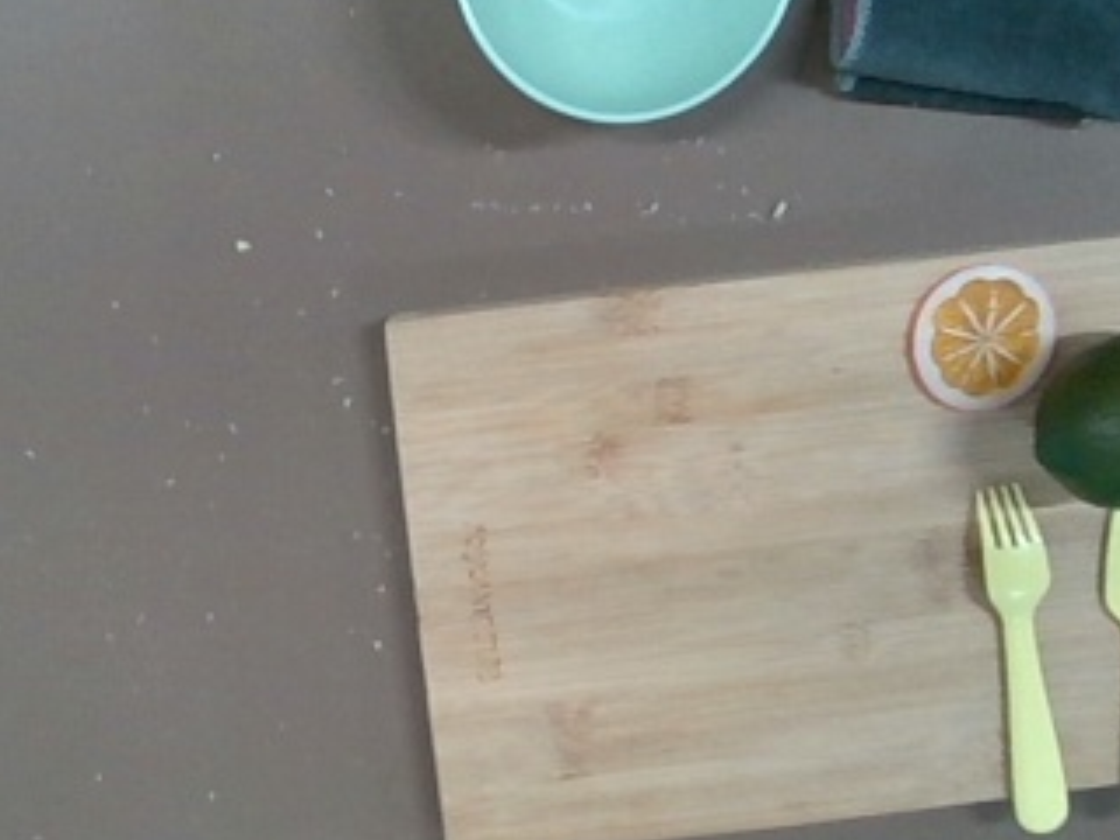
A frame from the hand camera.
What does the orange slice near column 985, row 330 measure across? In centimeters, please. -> 5.6 cm
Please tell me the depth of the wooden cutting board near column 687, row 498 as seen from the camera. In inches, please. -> 21.4 in
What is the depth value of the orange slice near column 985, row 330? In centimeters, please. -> 52.6 cm
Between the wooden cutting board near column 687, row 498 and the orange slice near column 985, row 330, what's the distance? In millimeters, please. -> 132 mm
